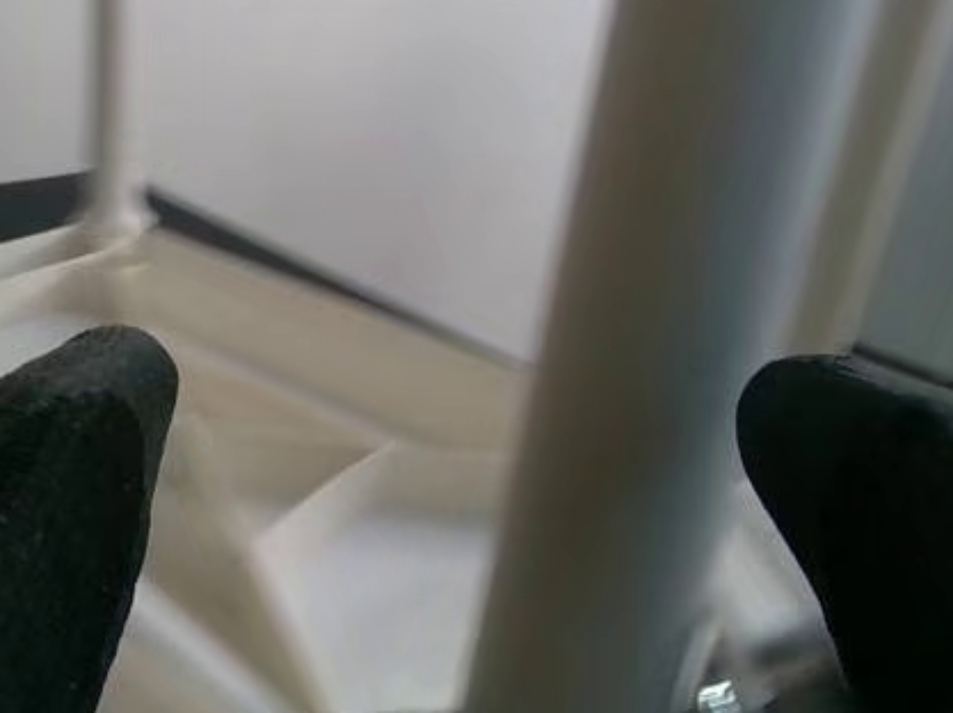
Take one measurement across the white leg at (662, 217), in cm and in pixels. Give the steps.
True size ≈ 2.5 cm
Opposite edges: (576, 191), (803, 262)
Apparent size = √((803 - 576)² + (262 - 191)²) = 238 px
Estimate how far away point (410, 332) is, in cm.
50.4
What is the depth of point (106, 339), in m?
0.096
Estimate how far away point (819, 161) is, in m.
0.094
